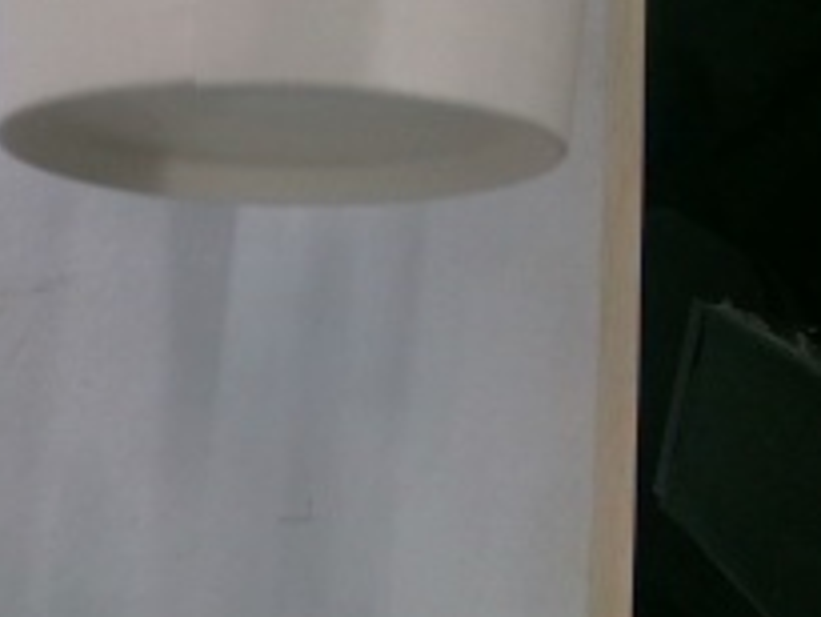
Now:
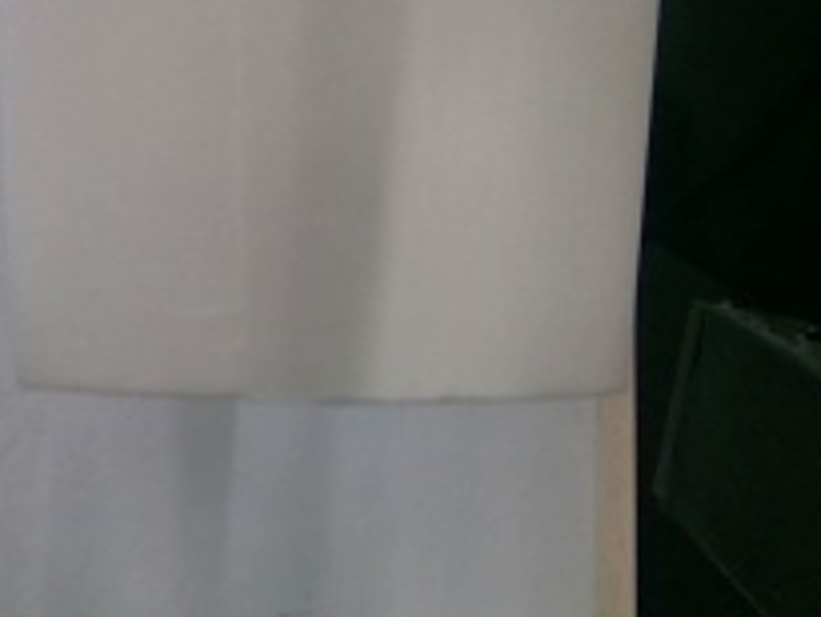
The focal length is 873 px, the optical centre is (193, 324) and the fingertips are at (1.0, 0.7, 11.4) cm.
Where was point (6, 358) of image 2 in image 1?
[17, 260]
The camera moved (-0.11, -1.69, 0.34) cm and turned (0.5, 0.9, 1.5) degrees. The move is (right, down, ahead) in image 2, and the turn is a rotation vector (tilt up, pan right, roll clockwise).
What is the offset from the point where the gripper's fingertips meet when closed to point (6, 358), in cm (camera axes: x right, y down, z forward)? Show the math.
Same point in image 1: (17, 260)
Lens distortion: small
Corrected for the turn = (17, 260) rotated by (-0.5, -0.9, -1.5) degrees = (1, 272)
Parallax in y = 272 - 358 = -86 px
Pixels from centre = 272 - 324 = -52 px
Depth = (focal length * move down - pixels from centre * move ahead) / parallax = (873 * (-1.69) - (-52) * 0.34) / (-86) = (-1475.37 - (-17.68)) / (-86) = -1457.69 / (-86) = 16.9 cm
Right of the camera = (x - centre x) * depth / focal length = (6 - 193) * 16.9 / 873 = -3.6 cm
Down from the camera = (y - centre y) * depth / focal length = (358 - 324) * 16.9 / 873 = 0.7 cm
Offset = (right, down, depth) - fingertips = (-3.6, 0.7, 16.9) - (1.0, 0.7, 11.4) = (-4.6, 0.0, 5.5) cm
Would the fingertips close on that exact spot? no
